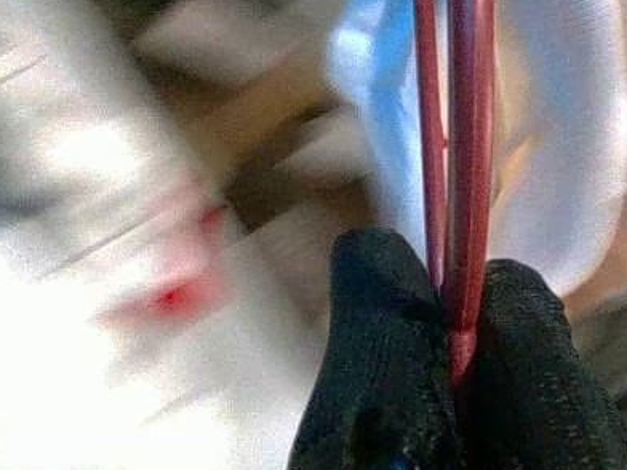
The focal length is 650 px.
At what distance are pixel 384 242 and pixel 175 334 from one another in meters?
0.40

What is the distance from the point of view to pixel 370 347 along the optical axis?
0.217 feet

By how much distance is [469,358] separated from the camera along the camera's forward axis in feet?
0.24

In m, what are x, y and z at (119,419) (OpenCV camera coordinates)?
(-0.104, 0.100, 0.366)

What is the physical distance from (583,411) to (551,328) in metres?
0.01

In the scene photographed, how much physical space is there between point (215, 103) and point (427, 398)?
0.97 m

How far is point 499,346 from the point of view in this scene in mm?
69

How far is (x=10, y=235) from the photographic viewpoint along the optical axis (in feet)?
1.29

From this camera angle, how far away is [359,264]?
0.260ft

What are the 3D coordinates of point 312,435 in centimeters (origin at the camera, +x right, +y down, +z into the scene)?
(0.0, 1.9, 6.1)

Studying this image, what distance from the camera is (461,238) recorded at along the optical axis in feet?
0.23

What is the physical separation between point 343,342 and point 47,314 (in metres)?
0.34

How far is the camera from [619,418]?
0.06 meters

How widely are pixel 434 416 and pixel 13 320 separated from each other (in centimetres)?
33.9

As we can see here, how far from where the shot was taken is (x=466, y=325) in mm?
72

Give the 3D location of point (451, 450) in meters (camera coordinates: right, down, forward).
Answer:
(0.013, 0.020, 0.060)

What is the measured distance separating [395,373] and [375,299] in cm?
1.2

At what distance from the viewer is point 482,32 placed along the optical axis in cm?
6.4
